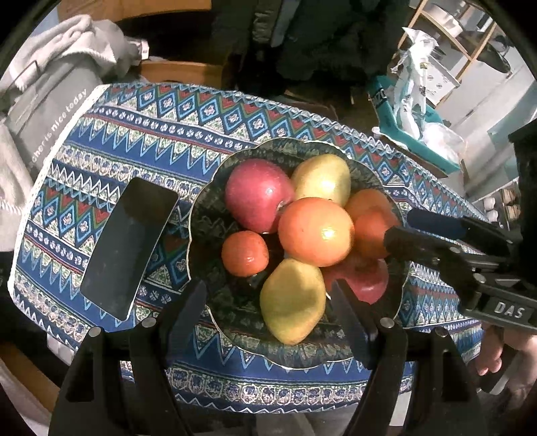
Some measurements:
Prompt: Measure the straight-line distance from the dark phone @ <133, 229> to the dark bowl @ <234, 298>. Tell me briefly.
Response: 0.135 m or so.

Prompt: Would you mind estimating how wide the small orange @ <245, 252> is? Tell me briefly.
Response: Something like 0.043 m.

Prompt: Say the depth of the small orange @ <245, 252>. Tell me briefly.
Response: Depth: 0.182 m.

